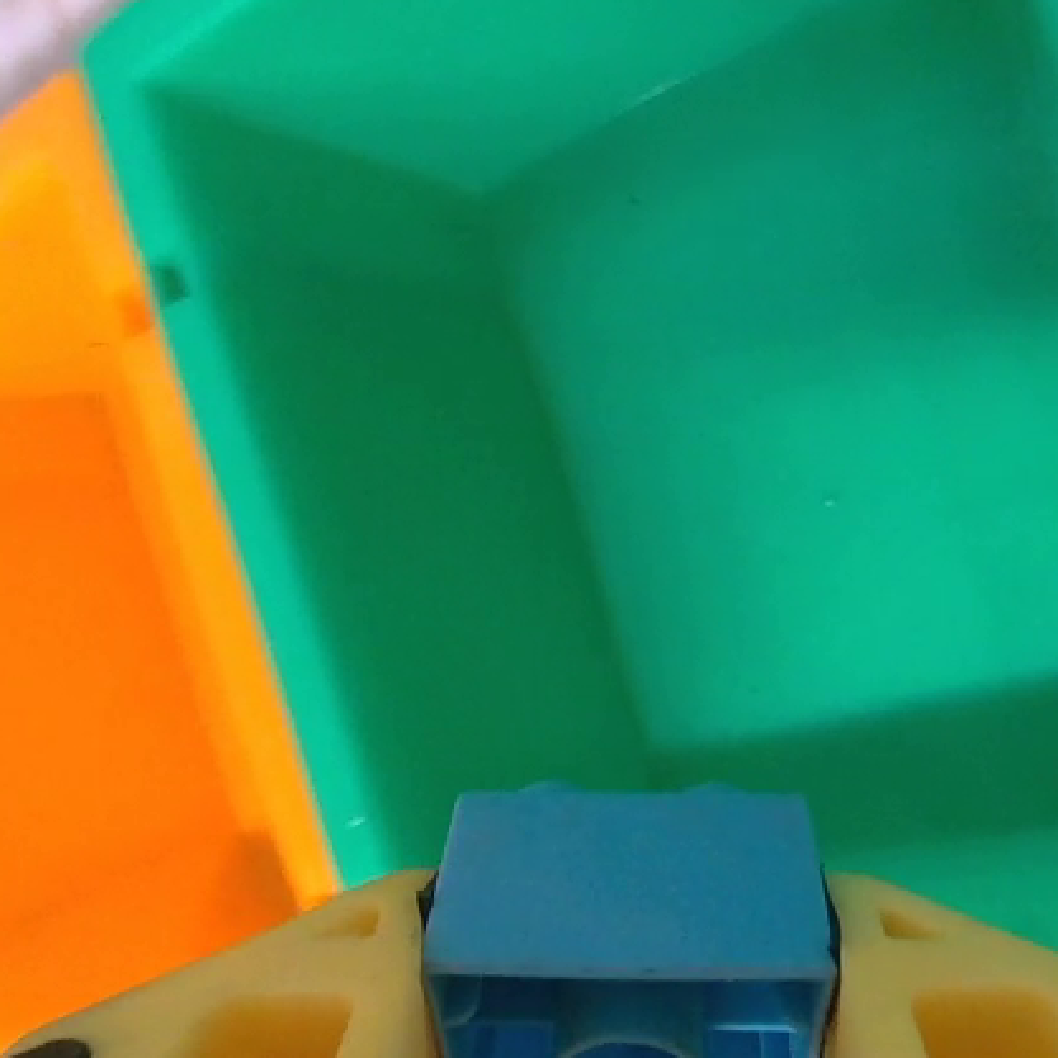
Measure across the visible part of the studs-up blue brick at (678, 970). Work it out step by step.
Actual span ≈ 3.2 cm
Endpoints: (427, 970), (835, 970)
Span in pixels = 835 - 427 = 408 px
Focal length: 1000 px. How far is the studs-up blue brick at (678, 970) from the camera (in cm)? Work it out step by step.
Distance = focal length * actual span / span in pixels = 1000 * 3.2 / 408 = 7.8 cm
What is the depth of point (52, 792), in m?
0.210
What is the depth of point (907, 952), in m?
0.075
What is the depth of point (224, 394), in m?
0.128
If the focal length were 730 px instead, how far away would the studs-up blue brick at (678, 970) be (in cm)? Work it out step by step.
Distance = focal length * actual span / span in pixels = 730 * 3.2 / 408 = 5.7 cm
